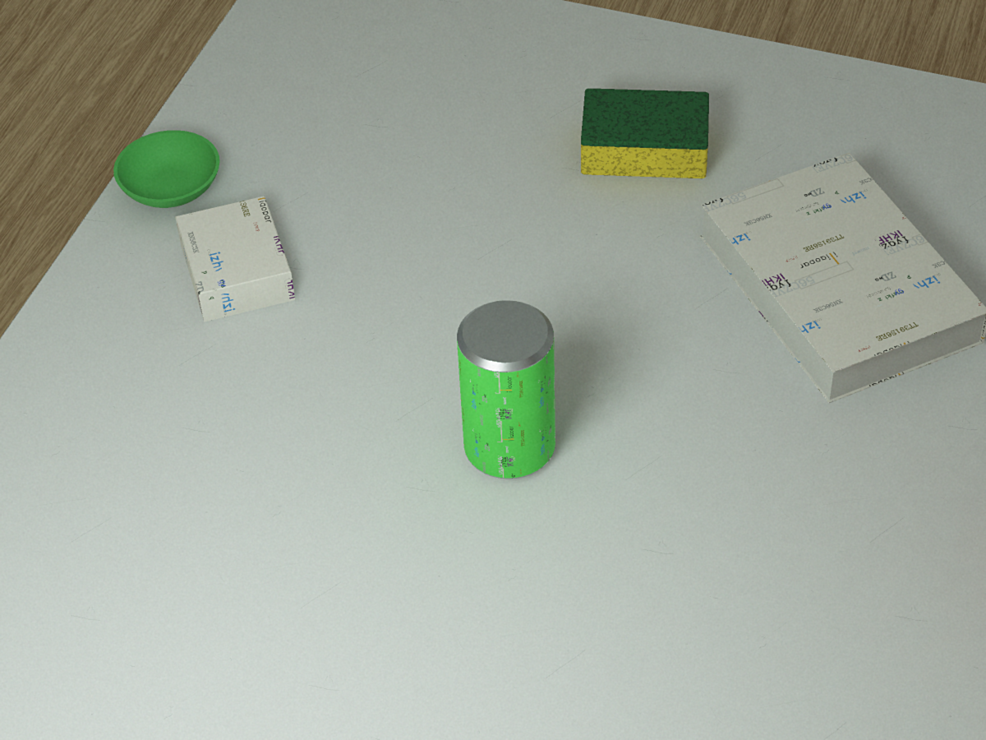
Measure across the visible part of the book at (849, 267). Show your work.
True size ≈ 14.1 cm
Endpoints: (771, 329), (909, 221)
Apparent size = √((909 - 771)² + (329 - 221)²) = 175 px
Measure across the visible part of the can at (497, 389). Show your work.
True size ≈ 6.4 cm
Endpoints: (460, 391), (554, 387)
Apparent size = √((554 - 460)² + (391 - 387)²) = 94 px
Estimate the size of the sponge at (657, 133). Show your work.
True size ≈ 10.1 cm
Endpoints: (582, 131), (707, 135)
Apparent size = √((707 - 582)² + (135 - 131)²) = 125 px
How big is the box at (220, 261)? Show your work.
True size ≈ 7.3 cm
Endpoints: (188, 270), (281, 246)
Apparent size = √((281 - 188)² + (270 - 246)²) = 96 px
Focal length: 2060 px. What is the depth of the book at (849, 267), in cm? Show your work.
Distance = focal length · true size / apparent size = 2060 · 14.1 / 175 = 166.0 cm
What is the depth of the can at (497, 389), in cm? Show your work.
Distance = focal length · true size / apparent size = 2060 · 6.4 / 94 = 140.3 cm
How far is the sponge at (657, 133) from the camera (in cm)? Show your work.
Distance = focal length · true size / apparent size = 2060 · 10.1 / 125 = 166.4 cm
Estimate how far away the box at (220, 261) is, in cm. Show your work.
Distance = focal length · true size / apparent size = 2060 · 7.3 / 96 = 156.6 cm
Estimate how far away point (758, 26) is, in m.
2.801
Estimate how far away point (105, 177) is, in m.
2.639
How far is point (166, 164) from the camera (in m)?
1.693
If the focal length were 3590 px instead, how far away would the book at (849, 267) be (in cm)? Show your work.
Distance = focal length · true size / apparent size = 3590 · 14.1 / 175 = 289.3 cm
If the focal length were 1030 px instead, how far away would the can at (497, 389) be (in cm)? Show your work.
Distance = focal length · true size / apparent size = 1030 · 6.4 / 94 = 70.1 cm
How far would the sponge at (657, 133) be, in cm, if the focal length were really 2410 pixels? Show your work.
Distance = focal length · true size / apparent size = 2410 · 10.1 / 125 = 194.7 cm
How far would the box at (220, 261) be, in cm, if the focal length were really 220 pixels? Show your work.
Distance = focal length · true size / apparent size = 220 · 7.3 / 96 = 16.7 cm
